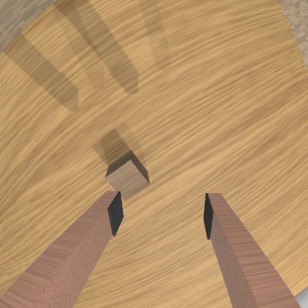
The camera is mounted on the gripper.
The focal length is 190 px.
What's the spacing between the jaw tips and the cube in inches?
approximately 2.8 inches
